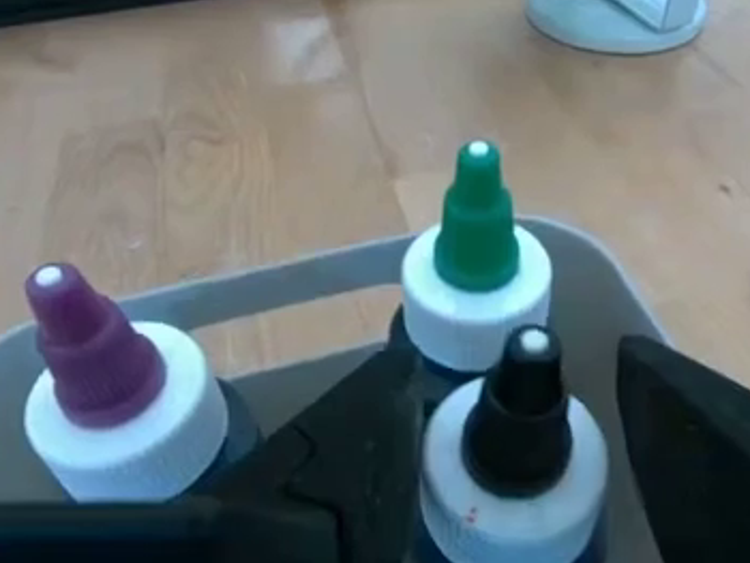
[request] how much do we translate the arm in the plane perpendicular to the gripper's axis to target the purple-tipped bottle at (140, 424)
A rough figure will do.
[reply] For a straight-on approach to the purple-tipped bottle at (140, 424), shift the end effector 0.06 meters left and 0.00 meters down.
